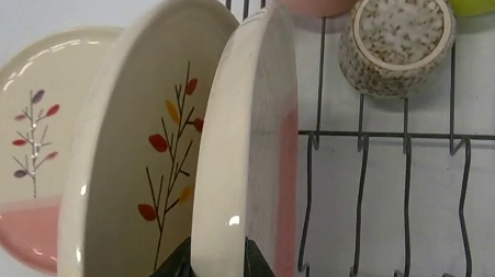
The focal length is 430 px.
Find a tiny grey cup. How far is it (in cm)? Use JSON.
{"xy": [397, 36], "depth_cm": 27.0}
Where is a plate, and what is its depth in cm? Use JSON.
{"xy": [22, 126], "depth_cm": 37.2}
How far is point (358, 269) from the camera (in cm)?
31.5
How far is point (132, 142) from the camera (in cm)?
14.8
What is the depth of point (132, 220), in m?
0.153
